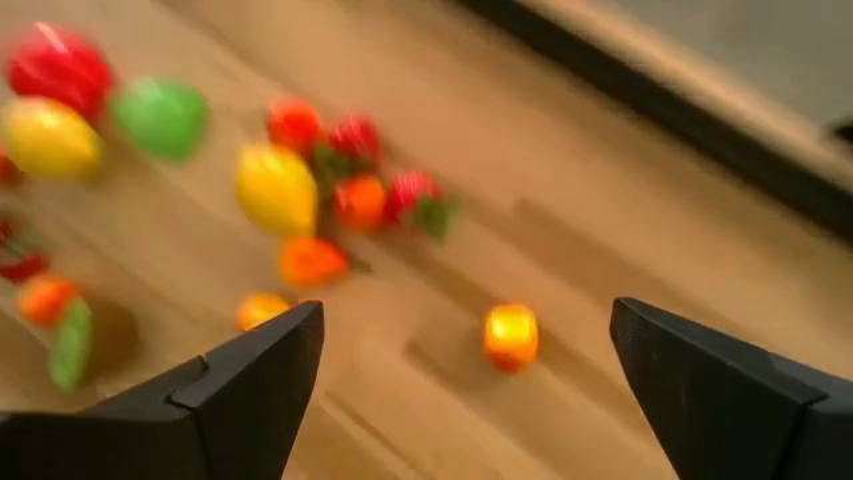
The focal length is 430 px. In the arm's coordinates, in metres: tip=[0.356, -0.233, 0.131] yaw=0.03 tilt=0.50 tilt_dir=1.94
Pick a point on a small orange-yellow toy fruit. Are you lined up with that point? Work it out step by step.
Small orange-yellow toy fruit: pixel (511, 334)
Going straight down, the gripper lands at: (497, 299)
Error right in the picture ~ 0.008 m
Error up in the picture ~ -0.016 m
Picture right, in the arm's axes = (cos(yaw), sin(yaw)) = (cos(0.03), sin(0.03)) = (1.000, 0.030)
Picture up, in the arm's axes = (-sin(yaw), cos(yaw)) = (-0.030, 1.000)
Move = error right * picture right + error up * picture up = 0.008 * (1.000, 0.030) + (-0.016) * (-0.030, 1.000) = (0.008, -0.016) m
Goal = tip + move = (0.356, -0.233) + (0.008, -0.016) = (0.364, -0.249) m
Length of the move = sqrt(0.008**2 + (-0.016)**2) = 0.018 m
Lined up (within 0.02 m)? 0.018 < 0.02, so yes
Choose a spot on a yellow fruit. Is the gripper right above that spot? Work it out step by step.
Yellow fruit: pixel (273, 179)
Going straight down, the gripper lands at: (497, 299)
Error right in the picture ~ -0.113 m
Error up in the picture ~ 0.062 m
Picture right, in the arm's axes = (cos(yaw), sin(yaw)) = (cos(0.03), sin(0.03)) = (1.000, 0.030)
Picture up, in the arm's axes = (-sin(yaw), cos(yaw)) = (-0.030, 1.000)
Move = error right * picture right + error up * picture up = -0.113 * (1.000, 0.030) + 0.062 * (-0.030, 1.000) = (-0.115, 0.059) m
Goal = tip + move = (0.356, -0.233) + (-0.115, 0.059) = (0.241, -0.174) m
Length of the move = sqrt((-0.115)**2 + 0.059**2) = 0.129 m
Lined up (within 0.02 m)? 0.129 >= 0.02, so no
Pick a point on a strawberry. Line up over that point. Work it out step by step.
Strawberry: pixel (419, 207)
Going straight down, the gripper lands at: (497, 299)
Error right in the picture ~ -0.038 m
Error up in the picture ~ 0.047 m
Picture right, in the arm's axes = (cos(yaw), sin(yaw)) = (cos(0.03), sin(0.03)) = (1.000, 0.030)
Picture up, in the arm's axes = (-sin(yaw), cos(yaw)) = (-0.030, 1.000)
Move = error right * picture right + error up * picture up = -0.038 * (1.000, 0.030) + 0.047 * (-0.030, 1.000) = (-0.039, 0.046) m
Goal = tip + move = (0.356, -0.233) + (-0.039, 0.046) = (0.317, -0.187) m
Length of the move = sqrt((-0.039)**2 + 0.046**2) = 0.060 m
Already lined up (within 0.02 m)? 0.060 >= 0.02, so no
